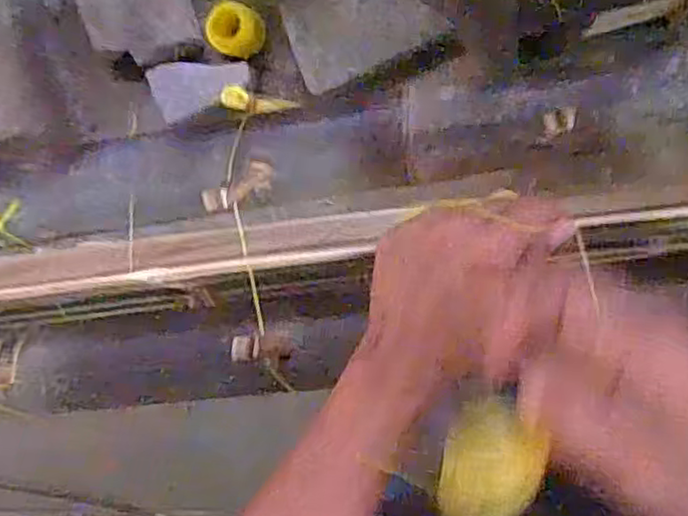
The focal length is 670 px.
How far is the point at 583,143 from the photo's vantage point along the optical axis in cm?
38.9

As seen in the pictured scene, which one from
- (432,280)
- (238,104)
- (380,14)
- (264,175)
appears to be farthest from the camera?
(380,14)

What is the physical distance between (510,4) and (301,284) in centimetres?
43.6

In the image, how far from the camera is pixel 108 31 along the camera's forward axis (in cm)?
131.1

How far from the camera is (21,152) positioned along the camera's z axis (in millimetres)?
1330

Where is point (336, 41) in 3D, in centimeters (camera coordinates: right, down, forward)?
(-1.4, -41.5, 125.9)

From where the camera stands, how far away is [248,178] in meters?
0.426

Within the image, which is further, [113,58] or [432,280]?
[113,58]

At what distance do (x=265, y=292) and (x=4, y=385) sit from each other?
0.197m

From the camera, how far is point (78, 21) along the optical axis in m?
1.332

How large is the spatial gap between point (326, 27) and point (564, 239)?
1.019 m

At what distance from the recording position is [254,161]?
425 millimetres

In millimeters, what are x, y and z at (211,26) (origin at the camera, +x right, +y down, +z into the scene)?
(-259, -456, 1308)

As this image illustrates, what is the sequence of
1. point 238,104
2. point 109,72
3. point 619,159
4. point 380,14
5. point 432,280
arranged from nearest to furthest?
point 432,280 → point 619,159 → point 238,104 → point 380,14 → point 109,72

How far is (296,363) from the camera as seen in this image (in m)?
0.429

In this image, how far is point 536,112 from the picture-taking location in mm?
394

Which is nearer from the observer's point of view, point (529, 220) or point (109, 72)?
point (529, 220)

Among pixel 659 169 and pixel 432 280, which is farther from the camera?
pixel 659 169

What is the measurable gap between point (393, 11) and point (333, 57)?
144 millimetres

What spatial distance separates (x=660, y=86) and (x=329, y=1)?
0.975 m

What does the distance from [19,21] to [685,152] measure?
126.5 cm

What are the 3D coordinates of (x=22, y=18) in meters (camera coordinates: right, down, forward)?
(-0.600, -0.453, 1.283)

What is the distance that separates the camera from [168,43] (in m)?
1.320
